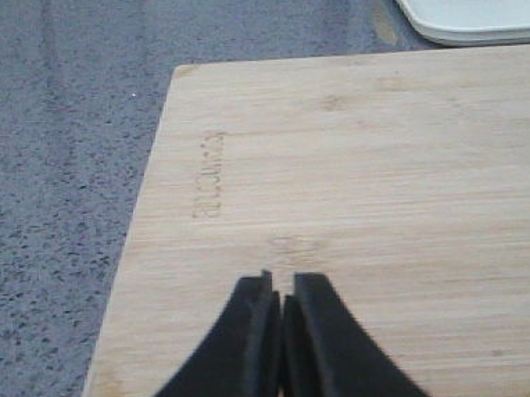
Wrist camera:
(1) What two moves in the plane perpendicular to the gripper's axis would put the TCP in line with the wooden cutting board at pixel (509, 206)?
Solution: right by 0.079 metres, down by 0.022 metres
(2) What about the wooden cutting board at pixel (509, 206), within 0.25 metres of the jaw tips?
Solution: yes
